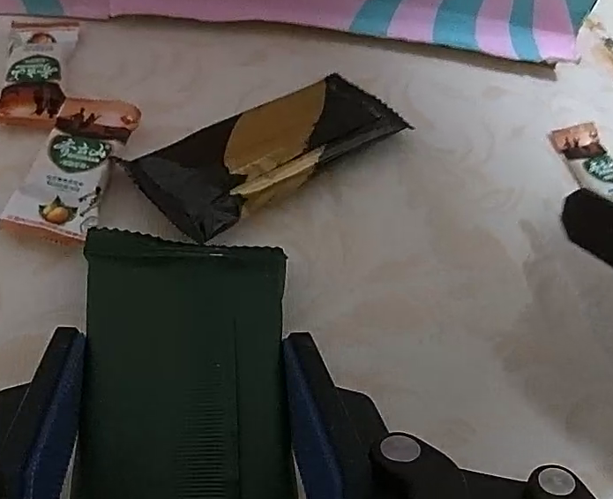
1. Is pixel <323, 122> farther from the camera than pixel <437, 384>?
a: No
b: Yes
b
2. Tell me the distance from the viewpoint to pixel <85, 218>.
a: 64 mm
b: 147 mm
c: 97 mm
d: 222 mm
b
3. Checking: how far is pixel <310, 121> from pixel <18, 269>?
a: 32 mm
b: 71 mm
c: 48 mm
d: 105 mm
d
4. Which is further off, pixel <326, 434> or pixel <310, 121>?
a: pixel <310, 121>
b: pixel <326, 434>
a
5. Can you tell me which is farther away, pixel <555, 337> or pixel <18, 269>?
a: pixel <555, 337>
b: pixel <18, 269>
a
